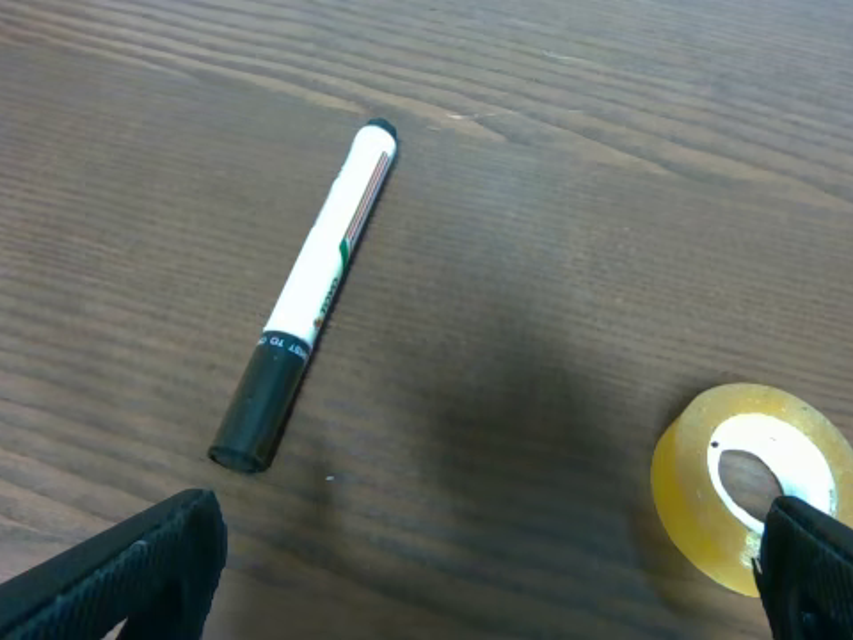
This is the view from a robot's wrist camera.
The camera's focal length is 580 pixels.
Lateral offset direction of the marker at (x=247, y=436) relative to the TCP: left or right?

left

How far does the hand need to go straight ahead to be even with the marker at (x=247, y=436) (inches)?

2.2 in

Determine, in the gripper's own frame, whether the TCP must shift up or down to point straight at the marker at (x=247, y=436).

down

